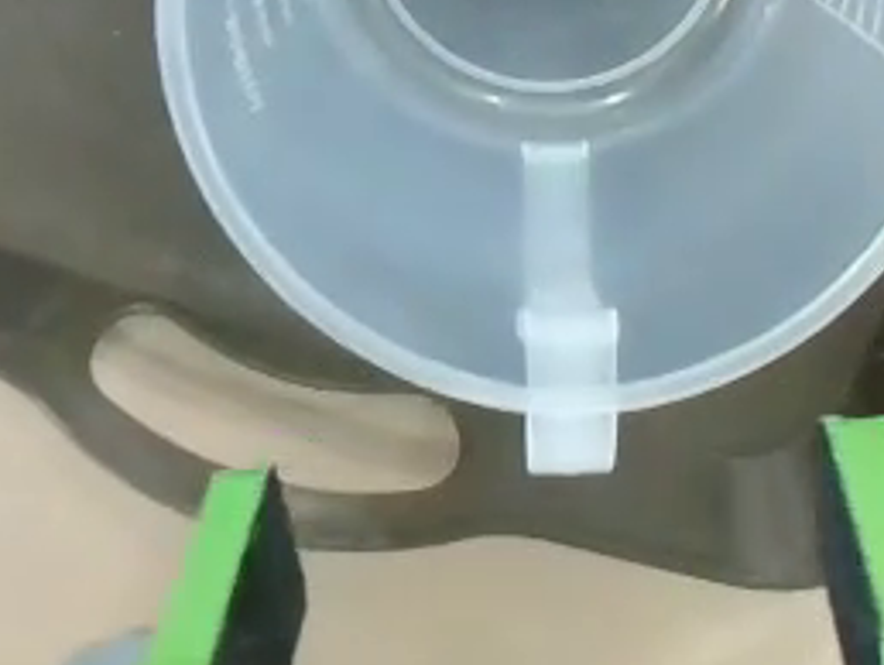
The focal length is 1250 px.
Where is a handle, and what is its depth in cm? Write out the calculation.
Position in the image: (567, 351)
Endpoints: (518, 310), (610, 307)
Apparent span = sqrt((610 - 518)**2 + (310 - 307)**2) = 92 px
Physical span ~ 1.3 cm
Depth = focal length * physical span / apparent span = 1250 * 1.3 / 92 = 17.7 cm
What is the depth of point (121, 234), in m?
0.28
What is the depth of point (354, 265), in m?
0.17
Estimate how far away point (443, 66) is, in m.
0.25
